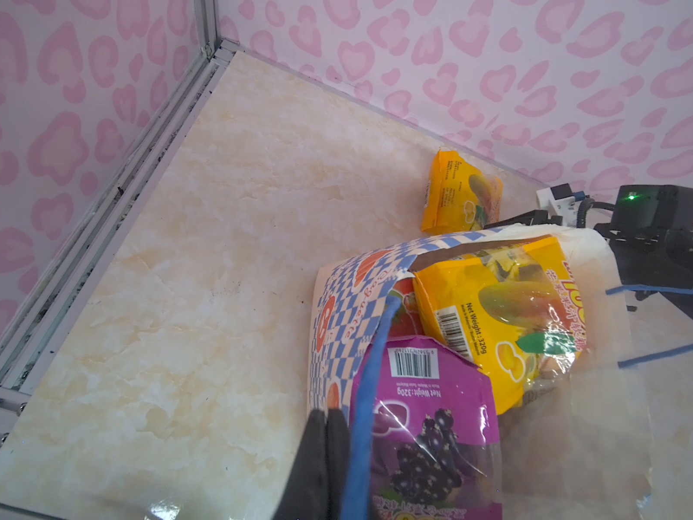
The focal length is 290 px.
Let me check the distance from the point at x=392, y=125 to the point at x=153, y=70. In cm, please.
45.1cm
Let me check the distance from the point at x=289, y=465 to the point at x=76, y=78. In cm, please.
52.5cm
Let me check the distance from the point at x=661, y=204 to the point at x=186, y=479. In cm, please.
64.8cm
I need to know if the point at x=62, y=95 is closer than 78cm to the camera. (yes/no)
yes
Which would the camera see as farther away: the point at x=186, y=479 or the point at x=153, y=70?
the point at x=153, y=70
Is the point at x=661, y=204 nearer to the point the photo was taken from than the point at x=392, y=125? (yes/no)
yes
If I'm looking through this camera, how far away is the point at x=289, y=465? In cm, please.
35.9cm
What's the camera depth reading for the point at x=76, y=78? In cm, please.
33.6cm
